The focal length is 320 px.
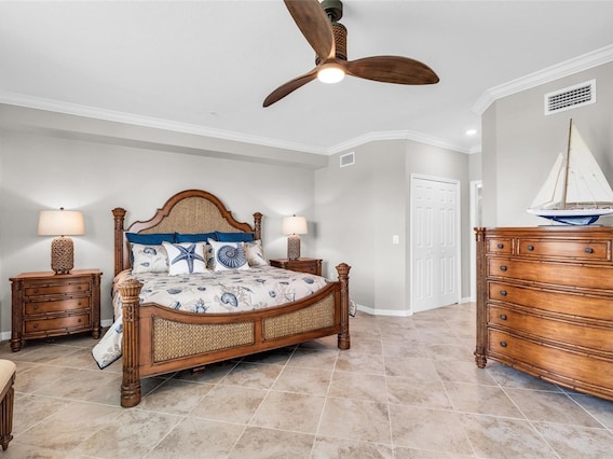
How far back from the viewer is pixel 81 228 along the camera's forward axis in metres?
3.59

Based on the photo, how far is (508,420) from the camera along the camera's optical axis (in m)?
2.07

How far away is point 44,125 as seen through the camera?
3.45 m

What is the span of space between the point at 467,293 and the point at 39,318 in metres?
5.84

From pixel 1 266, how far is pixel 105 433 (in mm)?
2840

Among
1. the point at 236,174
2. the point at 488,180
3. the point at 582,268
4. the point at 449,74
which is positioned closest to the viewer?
the point at 582,268

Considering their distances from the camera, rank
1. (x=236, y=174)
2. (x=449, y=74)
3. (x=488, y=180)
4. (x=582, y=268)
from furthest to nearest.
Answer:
(x=236, y=174)
(x=488, y=180)
(x=449, y=74)
(x=582, y=268)

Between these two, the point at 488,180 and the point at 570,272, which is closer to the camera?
the point at 570,272

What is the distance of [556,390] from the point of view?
2465 mm

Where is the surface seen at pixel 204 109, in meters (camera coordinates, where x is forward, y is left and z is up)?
(3.68, 1.18, 1.39)

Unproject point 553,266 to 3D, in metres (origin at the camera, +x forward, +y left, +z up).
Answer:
(2.39, -1.84, -0.28)

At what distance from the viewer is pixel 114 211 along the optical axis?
159 inches

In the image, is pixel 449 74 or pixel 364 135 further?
pixel 364 135

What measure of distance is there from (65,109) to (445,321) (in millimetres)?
5265

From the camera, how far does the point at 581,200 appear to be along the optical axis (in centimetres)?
235

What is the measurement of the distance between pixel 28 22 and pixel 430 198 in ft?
15.6

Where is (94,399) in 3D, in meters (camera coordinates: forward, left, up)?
(2.31, 1.55, -1.24)

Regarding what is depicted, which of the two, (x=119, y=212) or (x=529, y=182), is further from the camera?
(x=119, y=212)

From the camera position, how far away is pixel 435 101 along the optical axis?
347 cm

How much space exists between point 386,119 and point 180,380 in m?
3.64

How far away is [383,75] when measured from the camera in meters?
2.11

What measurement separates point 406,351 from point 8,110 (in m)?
4.81

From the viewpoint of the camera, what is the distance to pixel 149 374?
7.62 ft
